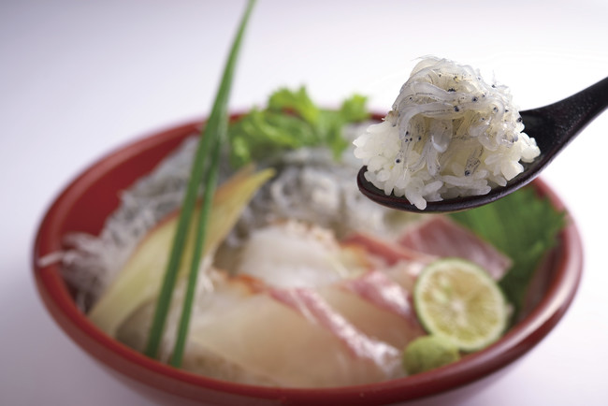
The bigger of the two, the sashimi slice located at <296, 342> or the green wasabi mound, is the sashimi slice.
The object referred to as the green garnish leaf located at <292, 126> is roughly 59 mm long.
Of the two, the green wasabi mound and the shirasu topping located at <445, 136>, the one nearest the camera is the shirasu topping.
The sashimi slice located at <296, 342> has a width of 33 mm.
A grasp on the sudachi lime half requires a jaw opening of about 35 mm.
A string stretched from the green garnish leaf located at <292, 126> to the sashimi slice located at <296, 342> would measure 120 mm.
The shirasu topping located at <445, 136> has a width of 45 mm.
